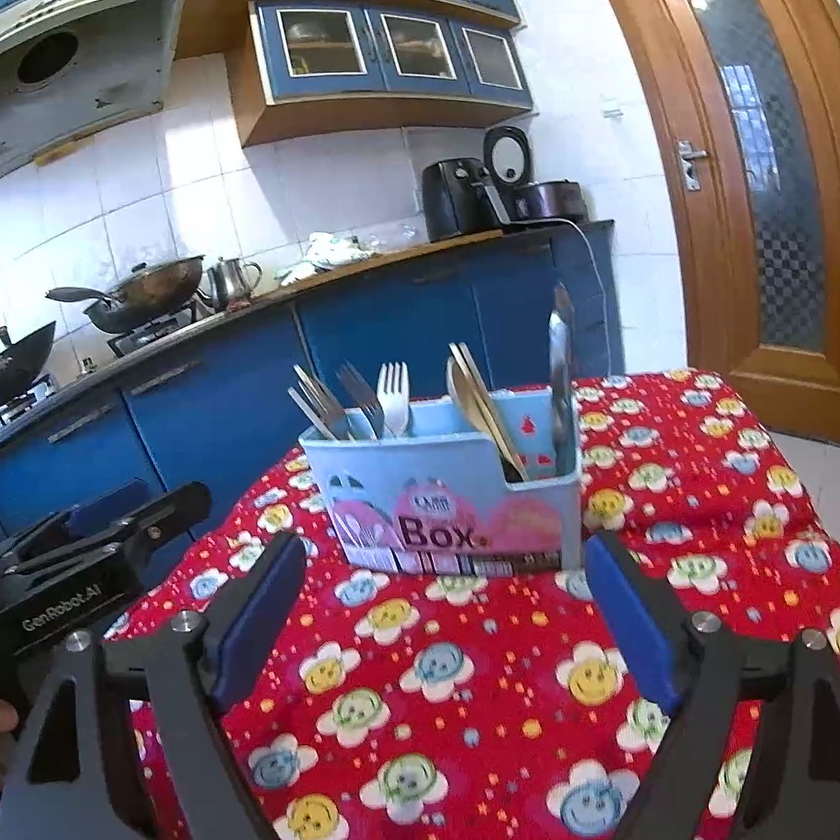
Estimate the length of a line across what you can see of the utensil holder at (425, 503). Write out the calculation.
Physical size ~ 12.7 cm
Opposite edges: (434, 400), (454, 574)
Apparent size = sqrt((454 - 434)**2 + (574 - 400)**2) = 175 px
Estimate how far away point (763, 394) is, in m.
1.172
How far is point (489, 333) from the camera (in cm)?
112.6
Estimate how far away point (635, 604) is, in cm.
7.8
